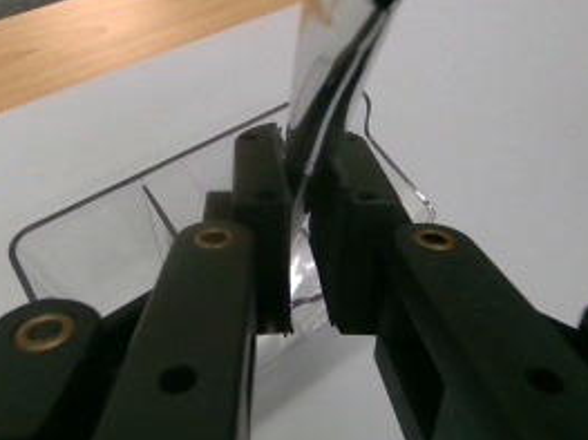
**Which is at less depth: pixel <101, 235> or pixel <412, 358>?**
Pixel <412, 358>.

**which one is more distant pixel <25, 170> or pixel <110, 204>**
Pixel <25, 170>.

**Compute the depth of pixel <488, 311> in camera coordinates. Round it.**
7 cm.

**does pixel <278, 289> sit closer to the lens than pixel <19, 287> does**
Yep.

